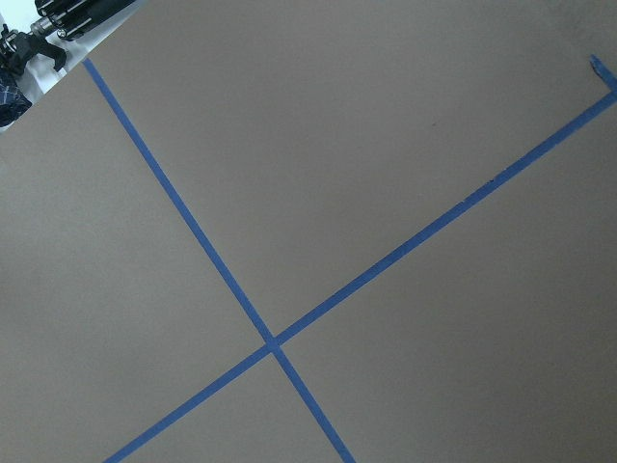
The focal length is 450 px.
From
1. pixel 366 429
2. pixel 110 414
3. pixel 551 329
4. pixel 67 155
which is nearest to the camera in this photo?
pixel 551 329

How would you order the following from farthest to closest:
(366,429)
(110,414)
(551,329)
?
1. (110,414)
2. (366,429)
3. (551,329)

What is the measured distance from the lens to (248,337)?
464 millimetres

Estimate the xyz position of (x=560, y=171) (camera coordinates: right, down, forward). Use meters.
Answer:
(0.229, -0.057, 0.407)

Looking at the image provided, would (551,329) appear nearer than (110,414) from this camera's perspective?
Yes

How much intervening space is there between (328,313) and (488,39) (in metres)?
0.31

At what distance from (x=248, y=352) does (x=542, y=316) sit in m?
0.28

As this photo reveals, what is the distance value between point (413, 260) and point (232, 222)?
0.19 m

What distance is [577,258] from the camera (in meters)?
0.40

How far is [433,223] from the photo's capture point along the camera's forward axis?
43.0cm

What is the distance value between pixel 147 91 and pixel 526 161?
1.331ft

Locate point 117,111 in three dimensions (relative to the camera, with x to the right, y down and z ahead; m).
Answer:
(-0.219, -0.140, 0.512)

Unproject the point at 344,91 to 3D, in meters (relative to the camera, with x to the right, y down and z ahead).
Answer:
(0.036, -0.145, 0.456)

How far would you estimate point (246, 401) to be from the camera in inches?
18.12

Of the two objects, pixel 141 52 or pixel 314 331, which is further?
pixel 141 52

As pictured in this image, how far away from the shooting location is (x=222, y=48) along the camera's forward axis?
0.49m

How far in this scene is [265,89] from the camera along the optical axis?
18.69 inches

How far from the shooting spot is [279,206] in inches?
18.30

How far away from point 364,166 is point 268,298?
166 millimetres

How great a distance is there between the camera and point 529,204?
1.350ft

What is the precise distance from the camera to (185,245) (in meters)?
0.48

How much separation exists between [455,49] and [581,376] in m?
0.32

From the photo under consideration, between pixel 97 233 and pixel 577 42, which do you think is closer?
pixel 577 42
